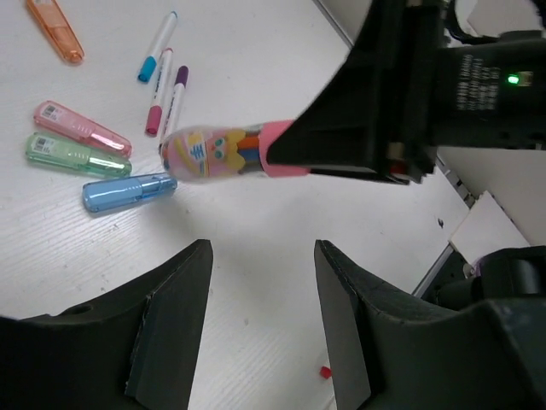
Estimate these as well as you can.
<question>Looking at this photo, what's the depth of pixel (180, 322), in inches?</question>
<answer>4.0</answer>
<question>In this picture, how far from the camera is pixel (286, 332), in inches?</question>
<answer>13.3</answer>
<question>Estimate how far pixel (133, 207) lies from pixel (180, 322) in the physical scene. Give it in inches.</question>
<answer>9.5</answer>
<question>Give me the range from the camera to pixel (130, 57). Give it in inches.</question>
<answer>14.9</answer>
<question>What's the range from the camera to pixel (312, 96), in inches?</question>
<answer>19.9</answer>
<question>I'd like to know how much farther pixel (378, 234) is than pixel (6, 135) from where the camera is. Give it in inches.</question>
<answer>6.6</answer>
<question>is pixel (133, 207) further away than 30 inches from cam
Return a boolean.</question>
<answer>False</answer>
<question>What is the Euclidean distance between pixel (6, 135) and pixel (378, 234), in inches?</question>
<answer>16.6</answer>
